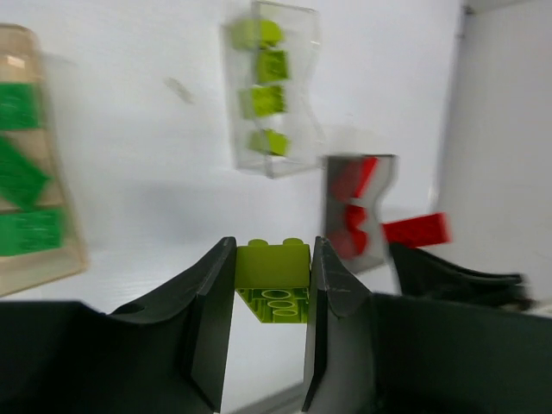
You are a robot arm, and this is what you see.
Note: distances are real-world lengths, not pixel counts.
Can you measure point column 356, row 73 to point column 105, row 27? -> Approx. 335mm.
Is point column 242, row 164 less than 700mm away from where the picture was taken? -> Yes.
closest to cam between point column 74, row 97 and point column 356, row 73? -> Point column 74, row 97.
Determine whether point column 96, row 289 or point column 376, row 103 is closer to the camera. -> Point column 96, row 289.
